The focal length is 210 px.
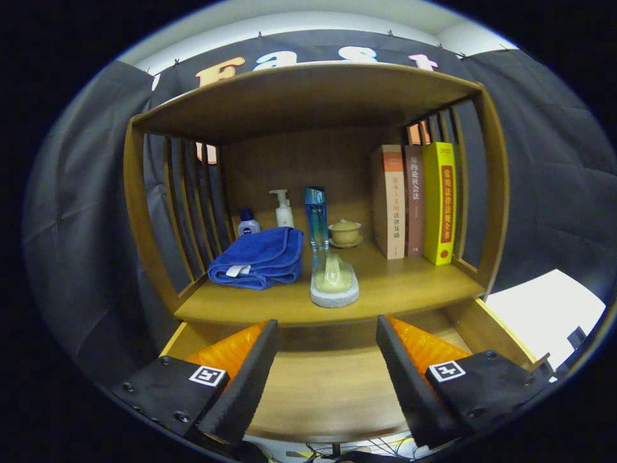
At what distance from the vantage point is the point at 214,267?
15.24 inches

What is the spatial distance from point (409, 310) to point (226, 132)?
556 mm

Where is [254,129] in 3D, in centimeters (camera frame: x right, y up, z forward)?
(-13.8, 28.9, 45.2)

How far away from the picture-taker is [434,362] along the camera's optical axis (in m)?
0.07

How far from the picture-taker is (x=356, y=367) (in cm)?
28.2

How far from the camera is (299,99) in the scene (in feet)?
0.99

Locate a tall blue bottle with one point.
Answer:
(316,217)

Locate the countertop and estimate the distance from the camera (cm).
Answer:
(407, 289), 30.7 cm

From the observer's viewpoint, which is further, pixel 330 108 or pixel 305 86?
pixel 330 108

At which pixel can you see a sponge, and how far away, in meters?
[334, 287], 0.299 meters

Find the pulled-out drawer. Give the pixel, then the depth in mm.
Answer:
[330, 386], 249 mm

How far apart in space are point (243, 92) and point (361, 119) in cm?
32.1

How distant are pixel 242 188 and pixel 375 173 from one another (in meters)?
0.37

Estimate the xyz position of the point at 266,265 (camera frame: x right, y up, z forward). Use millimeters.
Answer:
(-78, -72, 378)

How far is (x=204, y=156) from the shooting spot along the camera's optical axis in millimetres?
458

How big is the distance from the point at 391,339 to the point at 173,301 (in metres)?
0.36

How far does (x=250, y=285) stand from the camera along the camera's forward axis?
1.241 ft

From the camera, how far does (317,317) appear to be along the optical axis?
27.4cm

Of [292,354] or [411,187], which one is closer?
[292,354]

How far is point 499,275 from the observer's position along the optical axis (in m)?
0.89

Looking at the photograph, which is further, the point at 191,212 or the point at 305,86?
the point at 191,212

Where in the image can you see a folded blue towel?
[258,258]
